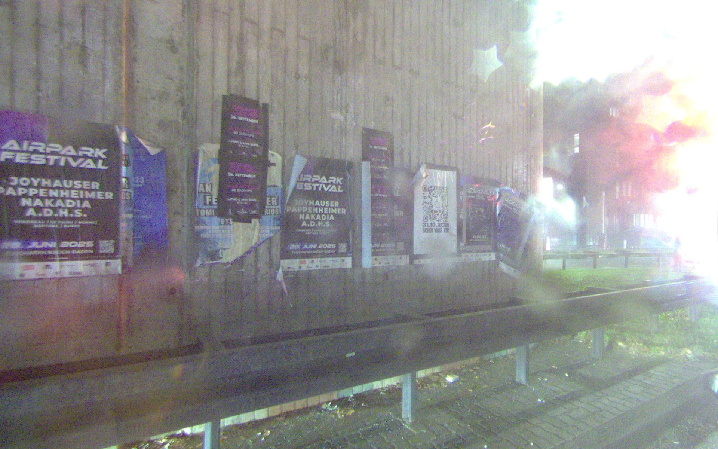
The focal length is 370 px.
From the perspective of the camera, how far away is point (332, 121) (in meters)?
2.92

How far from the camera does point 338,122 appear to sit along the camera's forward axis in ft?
9.66

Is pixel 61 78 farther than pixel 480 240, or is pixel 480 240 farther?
pixel 480 240

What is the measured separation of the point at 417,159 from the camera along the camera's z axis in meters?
3.42

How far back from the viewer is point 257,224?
8.54 ft

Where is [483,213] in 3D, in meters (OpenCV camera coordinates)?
(1.29, -0.14, 3.89)

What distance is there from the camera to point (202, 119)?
7.82 ft

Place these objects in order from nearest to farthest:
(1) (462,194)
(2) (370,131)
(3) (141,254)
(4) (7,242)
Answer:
(4) (7,242), (3) (141,254), (2) (370,131), (1) (462,194)

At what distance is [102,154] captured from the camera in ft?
6.97

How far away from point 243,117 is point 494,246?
2780mm

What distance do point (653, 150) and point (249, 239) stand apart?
6525cm

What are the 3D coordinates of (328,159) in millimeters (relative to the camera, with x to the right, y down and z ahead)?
(-256, -507, 2872)

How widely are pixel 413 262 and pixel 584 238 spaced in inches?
1833

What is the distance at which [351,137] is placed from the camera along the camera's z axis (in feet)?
9.90

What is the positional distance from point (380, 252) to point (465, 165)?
1.33 m

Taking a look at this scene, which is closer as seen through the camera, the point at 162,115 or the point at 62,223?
the point at 62,223

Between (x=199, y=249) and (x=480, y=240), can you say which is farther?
(x=480, y=240)

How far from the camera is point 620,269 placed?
450 inches

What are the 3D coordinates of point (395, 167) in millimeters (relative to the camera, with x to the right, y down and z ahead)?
(295, -504, 3229)

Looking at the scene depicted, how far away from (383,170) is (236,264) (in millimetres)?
1452

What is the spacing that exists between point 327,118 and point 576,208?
156ft

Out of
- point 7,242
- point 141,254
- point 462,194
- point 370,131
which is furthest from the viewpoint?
point 462,194

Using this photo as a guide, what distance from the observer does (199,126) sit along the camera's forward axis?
94.0 inches
